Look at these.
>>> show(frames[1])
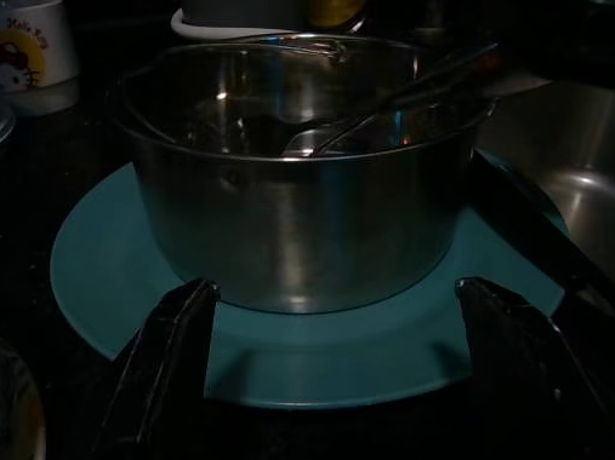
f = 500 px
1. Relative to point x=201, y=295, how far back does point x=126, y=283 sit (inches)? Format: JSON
{"value_in": 3.6}
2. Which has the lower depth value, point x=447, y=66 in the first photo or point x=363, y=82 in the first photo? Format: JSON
{"value": "point x=447, y=66 in the first photo"}
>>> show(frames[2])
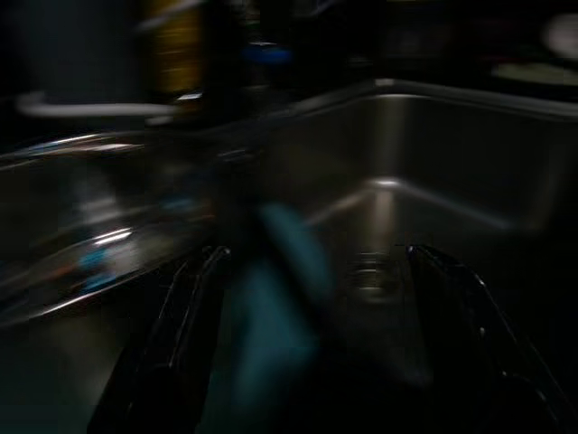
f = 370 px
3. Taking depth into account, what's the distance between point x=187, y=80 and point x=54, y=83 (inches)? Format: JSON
{"value_in": 6.7}
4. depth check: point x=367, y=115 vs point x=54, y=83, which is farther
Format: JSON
{"value": "point x=367, y=115"}
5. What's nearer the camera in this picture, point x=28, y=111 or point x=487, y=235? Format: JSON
{"value": "point x=28, y=111"}
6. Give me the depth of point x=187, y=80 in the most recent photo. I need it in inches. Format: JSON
{"value_in": 19.2}
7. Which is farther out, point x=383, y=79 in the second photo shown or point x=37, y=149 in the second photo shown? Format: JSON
{"value": "point x=383, y=79 in the second photo shown"}
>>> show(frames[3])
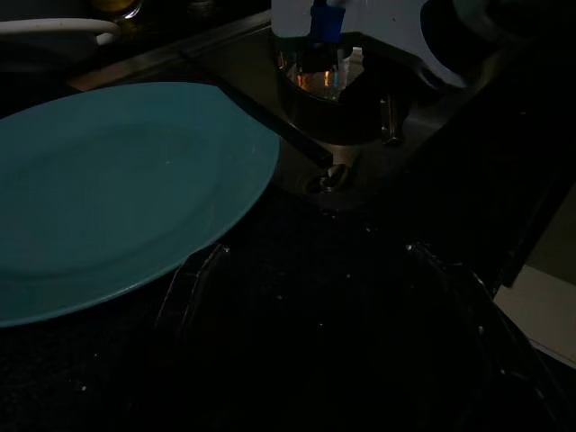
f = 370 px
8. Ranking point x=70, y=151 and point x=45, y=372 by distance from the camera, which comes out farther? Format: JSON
{"value": "point x=70, y=151"}
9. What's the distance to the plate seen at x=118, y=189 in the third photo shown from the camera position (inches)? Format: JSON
{"value_in": 8.4}
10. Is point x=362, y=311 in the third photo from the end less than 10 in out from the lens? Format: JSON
{"value": true}
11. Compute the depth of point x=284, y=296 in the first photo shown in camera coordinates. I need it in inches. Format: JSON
{"value_in": 7.1}
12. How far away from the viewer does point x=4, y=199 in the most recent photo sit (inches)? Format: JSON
{"value_in": 8.2}
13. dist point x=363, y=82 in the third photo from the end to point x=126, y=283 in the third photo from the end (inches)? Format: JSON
{"value_in": 5.8}
